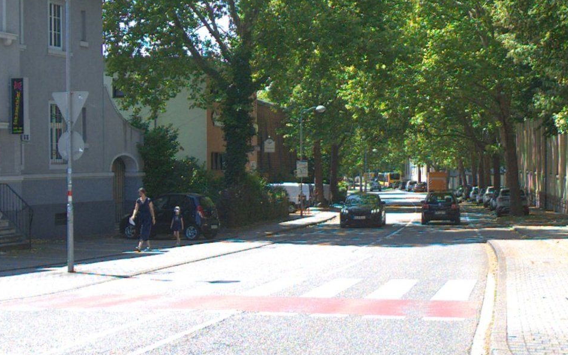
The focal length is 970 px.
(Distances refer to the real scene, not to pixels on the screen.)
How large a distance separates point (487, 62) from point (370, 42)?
10.4 meters

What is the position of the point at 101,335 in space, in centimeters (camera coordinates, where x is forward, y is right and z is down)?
(1062, -201, 166)

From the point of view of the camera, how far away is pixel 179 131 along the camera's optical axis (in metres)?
46.5

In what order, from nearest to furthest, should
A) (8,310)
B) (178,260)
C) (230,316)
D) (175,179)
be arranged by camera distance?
1. (230,316)
2. (8,310)
3. (178,260)
4. (175,179)

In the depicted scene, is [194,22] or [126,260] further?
[194,22]

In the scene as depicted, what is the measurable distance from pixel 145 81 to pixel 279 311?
28.0 meters

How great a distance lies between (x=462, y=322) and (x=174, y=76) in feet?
111

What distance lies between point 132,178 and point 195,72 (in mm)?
10263

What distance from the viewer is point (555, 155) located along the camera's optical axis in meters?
61.8

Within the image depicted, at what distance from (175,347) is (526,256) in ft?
41.5

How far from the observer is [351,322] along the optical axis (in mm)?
11430

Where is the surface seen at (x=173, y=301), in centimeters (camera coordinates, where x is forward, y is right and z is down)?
(1413, -163, 172)

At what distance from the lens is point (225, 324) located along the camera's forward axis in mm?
11481

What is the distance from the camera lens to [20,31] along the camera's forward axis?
28651 millimetres

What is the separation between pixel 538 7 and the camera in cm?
2120

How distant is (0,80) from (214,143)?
20136 mm

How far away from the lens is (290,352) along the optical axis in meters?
9.38

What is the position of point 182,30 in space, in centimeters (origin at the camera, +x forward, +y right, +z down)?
(4020, -422, -580)

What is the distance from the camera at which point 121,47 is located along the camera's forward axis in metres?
41.6

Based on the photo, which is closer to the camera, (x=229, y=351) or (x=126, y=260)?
(x=229, y=351)

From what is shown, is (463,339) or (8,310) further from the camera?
(8,310)

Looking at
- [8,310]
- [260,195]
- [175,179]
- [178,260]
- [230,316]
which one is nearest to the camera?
[230,316]

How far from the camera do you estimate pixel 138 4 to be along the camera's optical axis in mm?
41615
